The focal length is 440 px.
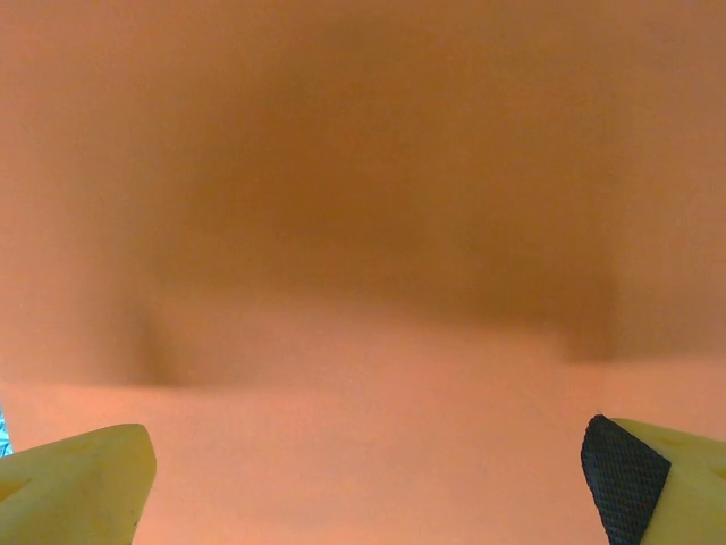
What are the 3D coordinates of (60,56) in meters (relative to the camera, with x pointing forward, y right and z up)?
(0.088, -0.061, 0.043)

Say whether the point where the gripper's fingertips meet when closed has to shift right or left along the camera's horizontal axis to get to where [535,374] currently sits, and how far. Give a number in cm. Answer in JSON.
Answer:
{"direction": "right", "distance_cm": 4.2}

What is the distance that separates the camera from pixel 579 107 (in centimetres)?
9.5

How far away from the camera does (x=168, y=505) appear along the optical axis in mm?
120

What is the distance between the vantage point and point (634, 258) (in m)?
0.10

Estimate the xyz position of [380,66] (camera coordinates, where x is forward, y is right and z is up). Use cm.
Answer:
(9.1, 0.3, 4.2)

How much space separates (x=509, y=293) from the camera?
0.11 meters

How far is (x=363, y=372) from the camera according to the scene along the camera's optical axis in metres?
0.11

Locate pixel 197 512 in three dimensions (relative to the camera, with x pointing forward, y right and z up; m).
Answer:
(0.121, -0.046, -0.066)

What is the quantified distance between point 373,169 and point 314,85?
2.1 cm

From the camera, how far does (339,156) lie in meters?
0.10

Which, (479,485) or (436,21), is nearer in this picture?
(436,21)

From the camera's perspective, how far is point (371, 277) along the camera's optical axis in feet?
0.34

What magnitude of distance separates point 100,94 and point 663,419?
158 mm

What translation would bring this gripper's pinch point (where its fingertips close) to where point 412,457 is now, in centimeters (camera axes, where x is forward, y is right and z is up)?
(2.5, 1.1, -1.4)

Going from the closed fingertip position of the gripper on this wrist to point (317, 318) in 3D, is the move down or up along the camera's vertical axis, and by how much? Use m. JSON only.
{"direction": "up", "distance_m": 0.025}

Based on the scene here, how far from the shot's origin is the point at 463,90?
9.3 cm

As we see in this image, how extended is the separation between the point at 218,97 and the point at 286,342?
0.06m

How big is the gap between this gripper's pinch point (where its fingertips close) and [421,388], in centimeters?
2.4

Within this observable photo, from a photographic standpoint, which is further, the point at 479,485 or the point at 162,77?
the point at 479,485

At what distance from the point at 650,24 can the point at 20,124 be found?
5.20 inches

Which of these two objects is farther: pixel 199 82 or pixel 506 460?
pixel 506 460

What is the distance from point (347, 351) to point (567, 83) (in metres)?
0.08

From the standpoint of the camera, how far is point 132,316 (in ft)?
0.34
